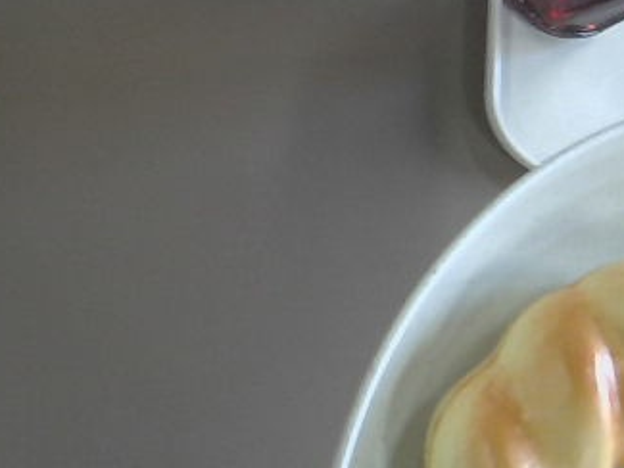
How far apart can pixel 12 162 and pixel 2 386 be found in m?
0.083

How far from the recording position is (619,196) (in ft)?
0.628

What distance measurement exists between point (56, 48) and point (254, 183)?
9.4 centimetres

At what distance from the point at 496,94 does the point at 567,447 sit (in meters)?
0.241

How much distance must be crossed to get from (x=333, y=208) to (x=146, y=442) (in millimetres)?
116

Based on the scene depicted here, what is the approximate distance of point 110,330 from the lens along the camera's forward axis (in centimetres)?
33.6

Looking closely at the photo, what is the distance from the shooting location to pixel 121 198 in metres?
0.342

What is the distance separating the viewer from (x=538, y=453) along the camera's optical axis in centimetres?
16.3

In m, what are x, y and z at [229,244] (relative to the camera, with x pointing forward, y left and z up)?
(0.352, 0.033, -0.004)

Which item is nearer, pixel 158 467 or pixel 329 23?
pixel 158 467

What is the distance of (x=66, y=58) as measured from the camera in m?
0.340

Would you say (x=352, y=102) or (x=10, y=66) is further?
(x=352, y=102)

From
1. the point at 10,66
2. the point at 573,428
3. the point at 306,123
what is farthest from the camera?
the point at 306,123

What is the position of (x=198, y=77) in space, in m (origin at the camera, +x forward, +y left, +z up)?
(0.355, 0.046, 0.063)

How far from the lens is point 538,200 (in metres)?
0.181

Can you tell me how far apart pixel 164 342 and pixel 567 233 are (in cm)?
19.2

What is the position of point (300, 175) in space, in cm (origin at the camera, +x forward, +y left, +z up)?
(36.3, 0.5, 2.4)

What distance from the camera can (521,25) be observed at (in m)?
0.396

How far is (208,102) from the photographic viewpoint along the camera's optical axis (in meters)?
0.355

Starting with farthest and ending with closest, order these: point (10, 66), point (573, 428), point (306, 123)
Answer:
point (306, 123), point (10, 66), point (573, 428)

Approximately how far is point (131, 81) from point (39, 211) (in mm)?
63

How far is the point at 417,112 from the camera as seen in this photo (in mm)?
380
